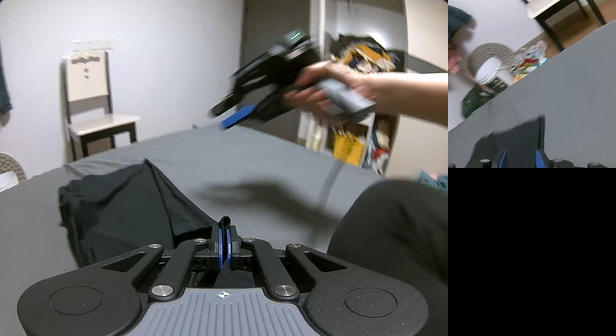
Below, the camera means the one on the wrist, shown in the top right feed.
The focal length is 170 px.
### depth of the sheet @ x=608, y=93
9.3 in.

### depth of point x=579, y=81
11.5 in.

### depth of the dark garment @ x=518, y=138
11.5 in.

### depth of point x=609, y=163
6.8 in.

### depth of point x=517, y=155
10.2 in.

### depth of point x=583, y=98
10.3 in.

